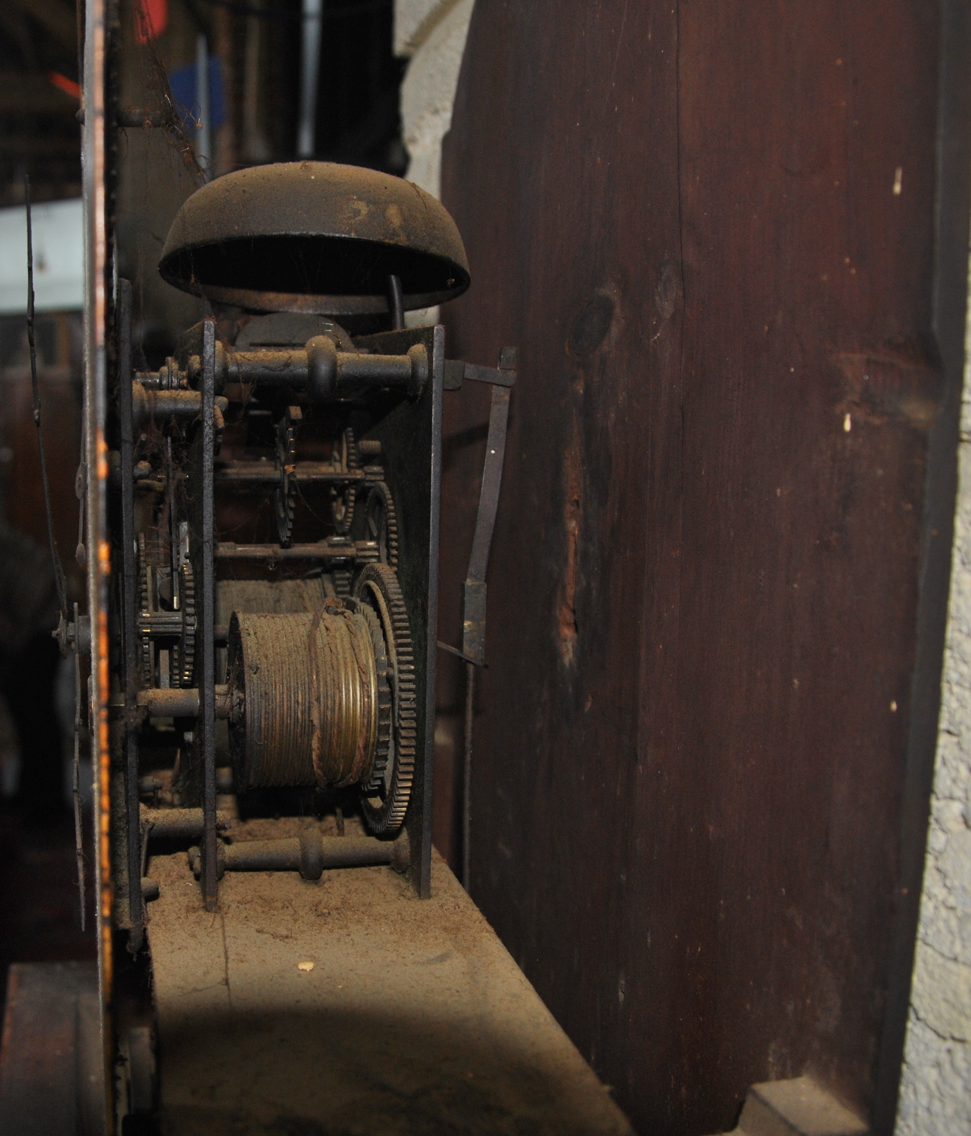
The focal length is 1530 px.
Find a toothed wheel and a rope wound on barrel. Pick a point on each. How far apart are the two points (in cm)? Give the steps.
Toothed wheel: pixel (404, 700), depth ≈ 47.8 cm
Rope wound on barrel: pixel (305, 699), depth ≈ 47.3 cm
Difference in the image plane ≈ 3.1 cm
Depth difference = 47.8 - 47.3 = 0.5 cm
Distance = √(difference in the image plane² + depth difference²) = √(3.1² + 0.5²) = 3.1 cm
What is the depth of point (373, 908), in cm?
47.3
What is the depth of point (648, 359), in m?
0.46
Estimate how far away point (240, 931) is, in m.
0.46
